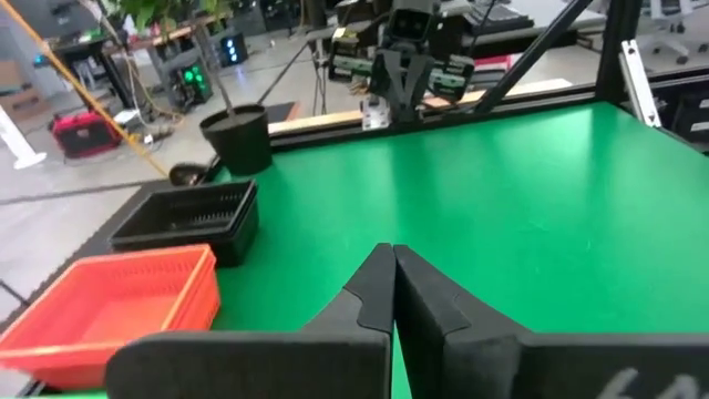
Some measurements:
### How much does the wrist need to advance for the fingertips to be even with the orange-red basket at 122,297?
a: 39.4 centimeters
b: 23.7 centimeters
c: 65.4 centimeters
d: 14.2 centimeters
b

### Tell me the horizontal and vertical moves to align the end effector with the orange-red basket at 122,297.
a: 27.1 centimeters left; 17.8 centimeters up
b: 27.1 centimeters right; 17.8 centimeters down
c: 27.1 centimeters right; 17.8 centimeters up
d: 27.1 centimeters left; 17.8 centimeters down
d

